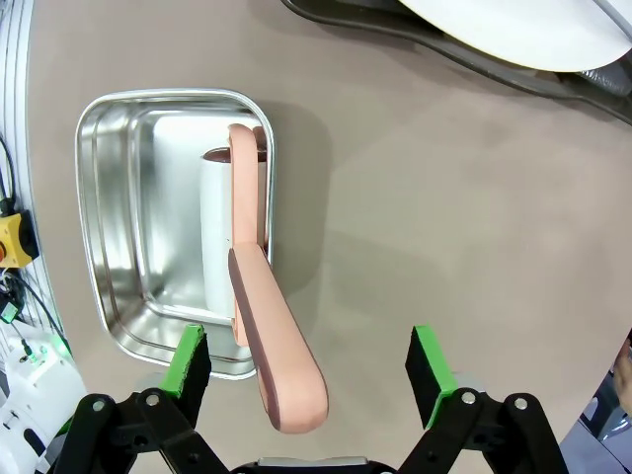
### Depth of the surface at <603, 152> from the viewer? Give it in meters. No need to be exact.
0.20 meters.

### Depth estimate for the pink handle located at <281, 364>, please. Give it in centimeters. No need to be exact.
Close to 11 centimeters.

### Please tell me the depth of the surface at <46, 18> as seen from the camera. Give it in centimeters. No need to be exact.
The camera is 19 centimeters from the surface at <46, 18>.

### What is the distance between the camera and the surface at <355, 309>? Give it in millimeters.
Depth: 268 millimeters.

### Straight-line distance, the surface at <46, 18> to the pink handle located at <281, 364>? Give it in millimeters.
I'd say 326 millimeters.

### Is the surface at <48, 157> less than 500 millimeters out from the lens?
Yes.

